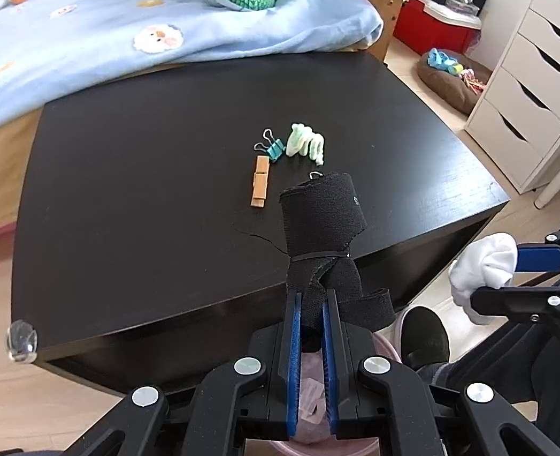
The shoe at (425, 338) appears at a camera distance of 0.579 metres.
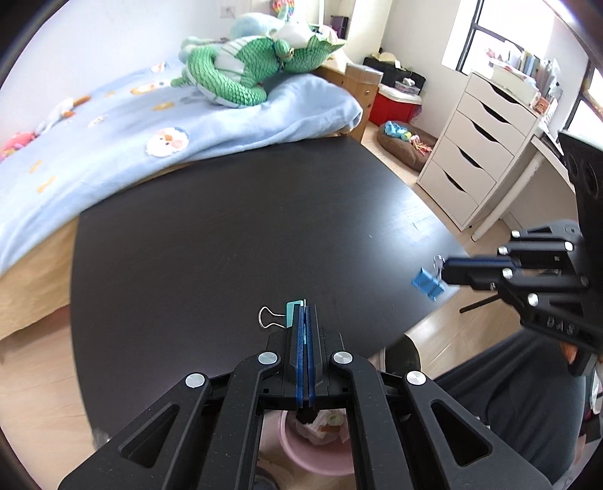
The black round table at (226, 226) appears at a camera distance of 0.288 metres.
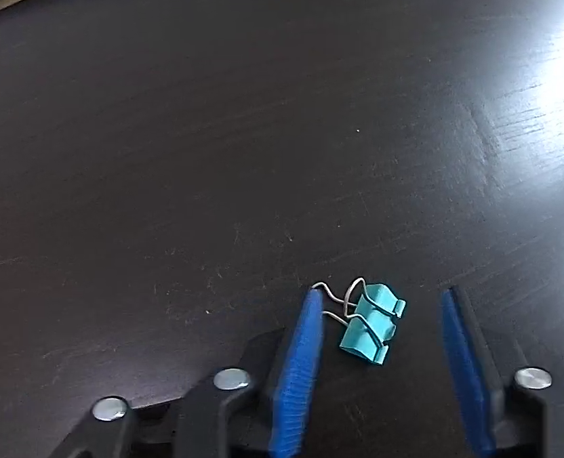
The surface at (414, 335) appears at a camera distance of 0.144 metres.
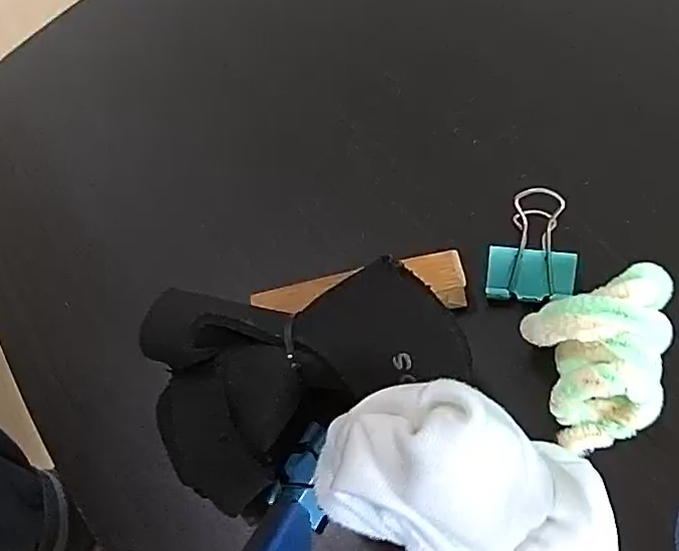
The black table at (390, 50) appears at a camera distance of 0.236 metres.
